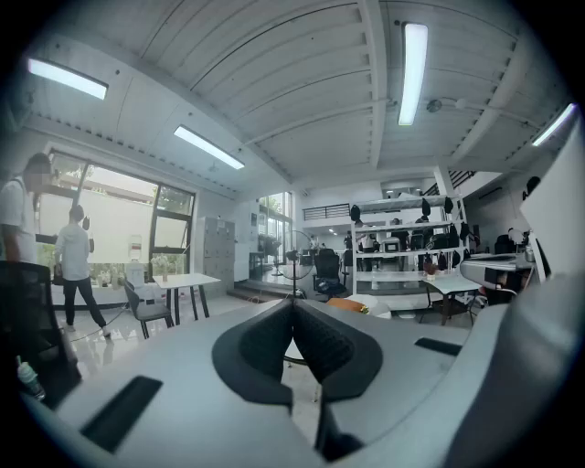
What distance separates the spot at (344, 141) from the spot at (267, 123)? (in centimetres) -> about 133 centimetres
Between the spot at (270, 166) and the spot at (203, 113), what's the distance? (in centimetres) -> about 151 centimetres
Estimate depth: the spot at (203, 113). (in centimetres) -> about 123 centimetres
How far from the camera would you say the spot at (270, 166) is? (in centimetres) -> about 257 centimetres
